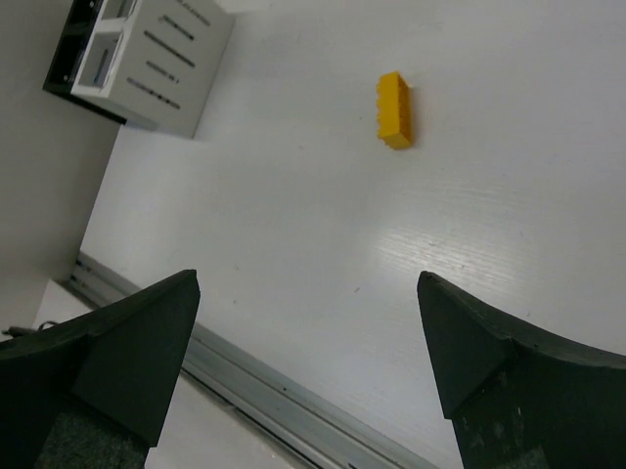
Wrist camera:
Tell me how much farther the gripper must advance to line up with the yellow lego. 21.3 cm
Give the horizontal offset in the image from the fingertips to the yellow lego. right 7.0 cm
